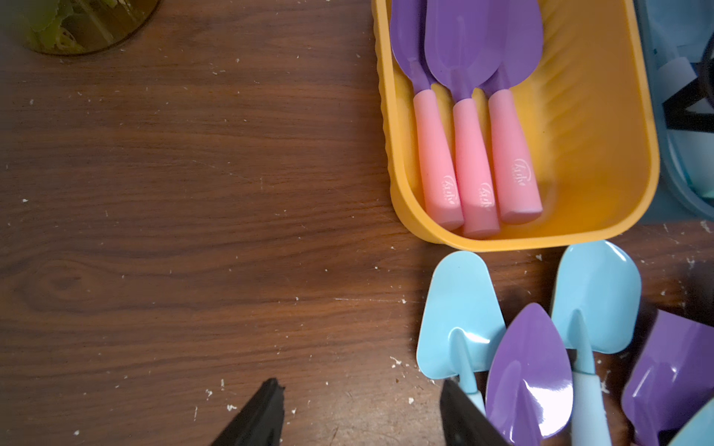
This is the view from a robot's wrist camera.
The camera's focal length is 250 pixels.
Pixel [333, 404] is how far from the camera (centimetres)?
18.8 centimetres, roughly.
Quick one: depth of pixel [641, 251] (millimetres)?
220 millimetres.
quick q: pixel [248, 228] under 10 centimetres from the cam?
Nope
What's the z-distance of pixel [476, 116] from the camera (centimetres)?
About 20.2 centimetres from the camera.
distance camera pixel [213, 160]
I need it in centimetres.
I'd say 19.7 centimetres.
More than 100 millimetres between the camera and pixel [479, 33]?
Yep
